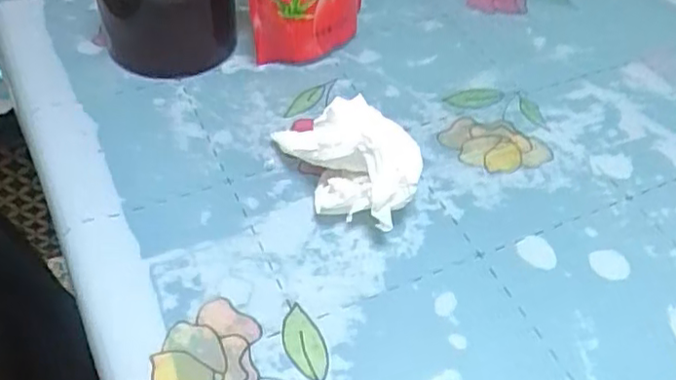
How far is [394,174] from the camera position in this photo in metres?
0.312

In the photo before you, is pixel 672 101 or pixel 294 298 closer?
pixel 294 298

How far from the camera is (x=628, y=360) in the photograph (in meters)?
0.291

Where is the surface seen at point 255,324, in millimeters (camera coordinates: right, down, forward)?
(-37, 61, 293)

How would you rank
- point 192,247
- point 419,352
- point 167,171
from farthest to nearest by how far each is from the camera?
point 167,171, point 192,247, point 419,352

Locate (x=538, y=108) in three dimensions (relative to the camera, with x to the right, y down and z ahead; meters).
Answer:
(0.125, -0.051, 0.407)

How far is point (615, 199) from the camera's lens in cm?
35.6

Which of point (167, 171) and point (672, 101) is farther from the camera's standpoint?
point (672, 101)

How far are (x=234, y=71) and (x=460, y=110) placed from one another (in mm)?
143

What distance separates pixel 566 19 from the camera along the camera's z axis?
48.1cm

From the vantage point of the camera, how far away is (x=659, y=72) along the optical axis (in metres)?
0.443

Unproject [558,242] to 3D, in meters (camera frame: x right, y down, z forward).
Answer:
(0.113, 0.027, 0.333)

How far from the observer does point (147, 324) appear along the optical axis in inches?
11.36

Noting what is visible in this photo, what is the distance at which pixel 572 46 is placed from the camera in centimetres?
45.9

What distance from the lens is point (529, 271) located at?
1.057ft

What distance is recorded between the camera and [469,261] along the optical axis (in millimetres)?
322

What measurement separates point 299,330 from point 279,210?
0.072 meters

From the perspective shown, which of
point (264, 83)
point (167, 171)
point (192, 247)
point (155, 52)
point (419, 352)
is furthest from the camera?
point (155, 52)

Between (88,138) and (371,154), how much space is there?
164 mm

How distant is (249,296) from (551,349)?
139 mm

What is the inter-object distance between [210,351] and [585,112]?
0.271 meters

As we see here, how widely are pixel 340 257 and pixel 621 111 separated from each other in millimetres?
213
